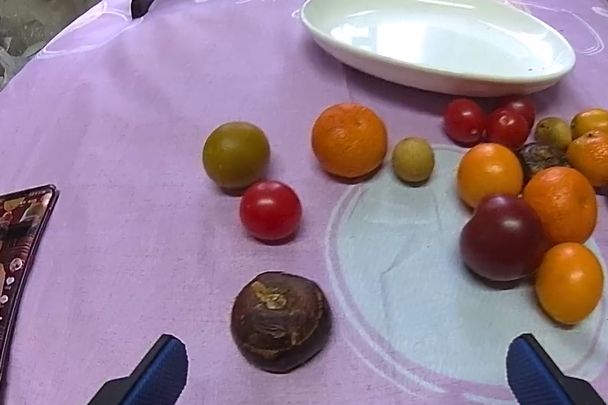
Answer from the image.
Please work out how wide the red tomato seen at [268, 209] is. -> 3.0 cm.
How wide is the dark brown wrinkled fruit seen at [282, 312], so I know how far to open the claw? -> 4.0 cm.
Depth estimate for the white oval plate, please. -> 34.3 cm.
